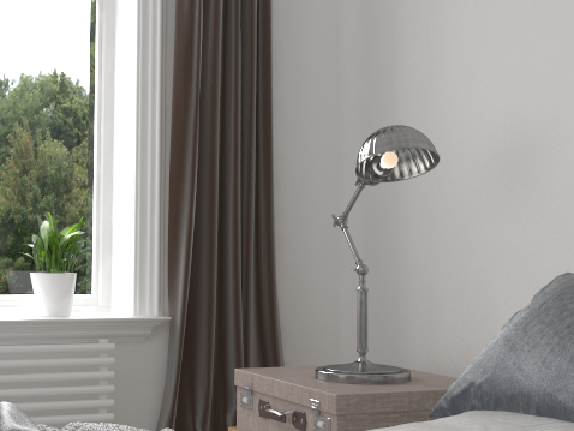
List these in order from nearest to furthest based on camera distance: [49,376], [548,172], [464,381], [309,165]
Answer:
1. [464,381]
2. [548,172]
3. [49,376]
4. [309,165]

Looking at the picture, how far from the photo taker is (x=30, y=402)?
11.6 ft

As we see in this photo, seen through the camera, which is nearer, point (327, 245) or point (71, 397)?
point (71, 397)

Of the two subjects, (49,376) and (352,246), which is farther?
(49,376)

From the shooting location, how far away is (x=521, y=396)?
211 cm

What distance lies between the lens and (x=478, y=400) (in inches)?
88.0

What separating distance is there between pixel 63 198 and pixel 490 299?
1686 millimetres

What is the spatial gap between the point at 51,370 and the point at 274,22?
1556 mm

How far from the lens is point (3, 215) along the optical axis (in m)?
3.96

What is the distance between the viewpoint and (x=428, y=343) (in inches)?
143

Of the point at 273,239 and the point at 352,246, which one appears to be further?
the point at 273,239

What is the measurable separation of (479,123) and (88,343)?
1.50 m

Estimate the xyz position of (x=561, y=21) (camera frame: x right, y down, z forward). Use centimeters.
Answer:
(77, -55, 306)

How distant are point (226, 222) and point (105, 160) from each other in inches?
23.1

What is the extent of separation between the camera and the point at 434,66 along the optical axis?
11.9 feet

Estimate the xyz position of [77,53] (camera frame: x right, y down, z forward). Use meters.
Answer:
(-0.82, -0.64, 4.10)

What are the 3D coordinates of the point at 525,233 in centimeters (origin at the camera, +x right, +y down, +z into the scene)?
(70, 5, 319)

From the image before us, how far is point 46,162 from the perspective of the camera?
4038 mm

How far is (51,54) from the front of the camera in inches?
160

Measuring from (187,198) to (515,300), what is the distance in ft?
3.98

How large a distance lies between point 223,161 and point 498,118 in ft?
3.51

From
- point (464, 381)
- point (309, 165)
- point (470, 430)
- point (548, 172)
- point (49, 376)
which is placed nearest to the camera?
point (470, 430)

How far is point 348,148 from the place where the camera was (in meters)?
4.14
